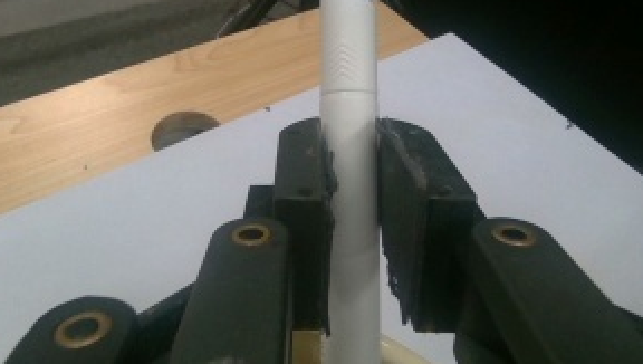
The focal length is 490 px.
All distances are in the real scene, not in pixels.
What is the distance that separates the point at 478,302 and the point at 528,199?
271 millimetres

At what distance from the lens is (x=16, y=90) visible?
121.2 cm

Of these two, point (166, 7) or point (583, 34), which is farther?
point (166, 7)

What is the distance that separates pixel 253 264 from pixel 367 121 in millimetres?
45

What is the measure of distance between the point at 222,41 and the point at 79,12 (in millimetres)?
1329

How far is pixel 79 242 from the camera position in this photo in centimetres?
24.6

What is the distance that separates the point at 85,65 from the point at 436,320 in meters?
1.45

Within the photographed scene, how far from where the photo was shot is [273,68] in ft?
1.27

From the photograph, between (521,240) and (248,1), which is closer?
(521,240)

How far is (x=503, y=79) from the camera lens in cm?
39.9

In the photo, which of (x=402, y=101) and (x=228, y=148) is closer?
(x=228, y=148)

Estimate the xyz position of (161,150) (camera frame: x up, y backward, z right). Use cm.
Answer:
(1.9, -29.1, -9.7)

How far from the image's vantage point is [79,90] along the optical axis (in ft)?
1.10

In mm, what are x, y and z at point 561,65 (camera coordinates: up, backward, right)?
(229, -956, 470)

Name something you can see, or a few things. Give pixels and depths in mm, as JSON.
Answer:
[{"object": "white marker pen", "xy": [349, 144], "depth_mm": 97}]

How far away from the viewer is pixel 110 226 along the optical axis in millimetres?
254

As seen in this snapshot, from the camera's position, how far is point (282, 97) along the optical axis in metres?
0.37

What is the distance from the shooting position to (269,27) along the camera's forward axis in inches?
16.57
